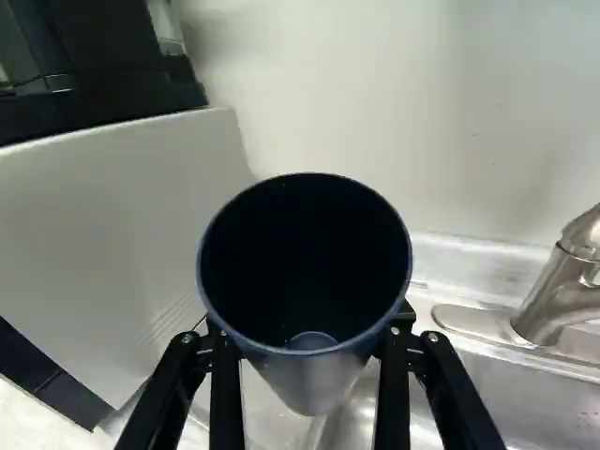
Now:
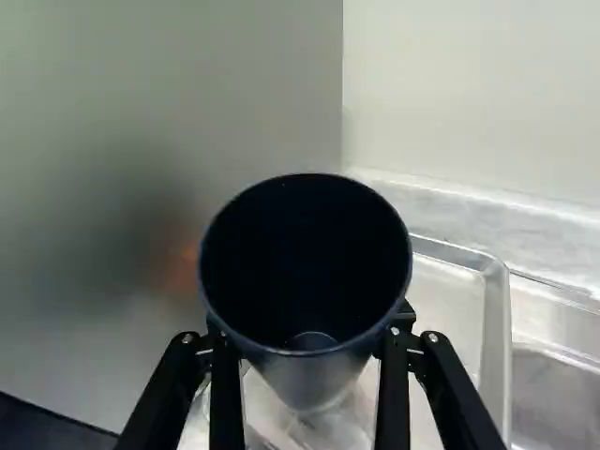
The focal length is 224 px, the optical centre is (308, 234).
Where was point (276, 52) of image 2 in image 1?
[189, 164]
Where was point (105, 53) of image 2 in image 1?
[94, 191]
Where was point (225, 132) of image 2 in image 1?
[158, 211]
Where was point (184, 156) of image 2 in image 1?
[133, 227]
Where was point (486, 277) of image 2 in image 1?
hidden
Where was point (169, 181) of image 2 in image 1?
[124, 240]
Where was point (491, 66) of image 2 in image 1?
[334, 151]
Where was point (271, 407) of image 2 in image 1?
hidden
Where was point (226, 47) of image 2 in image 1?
[156, 171]
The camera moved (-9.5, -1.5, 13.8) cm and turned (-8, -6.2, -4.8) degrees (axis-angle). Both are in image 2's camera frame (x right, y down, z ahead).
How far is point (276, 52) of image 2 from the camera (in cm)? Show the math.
Same point in image 1: (189, 164)
Lens distortion: small
Without the rotation = (189, 164) rotated by (8, 6.2, 4.8) degrees = (220, 123)
Parallax in y = 123 - 52 = 71 px
Pixels from centre = 123 - 234 = -111 px
Depth = (focal length · move down - pixels from centre · move ahead) / parallax = (224 · (-1.5) - (-111) · 13.8) / 71 = (-336 - (-1531.8)) / 71 = 1195.8 / 71 = 16.8 cm
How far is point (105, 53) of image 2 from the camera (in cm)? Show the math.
Same point in image 1: (94, 191)
Lens distortion: too large to triangulate
Depth ≈ 8.9 cm
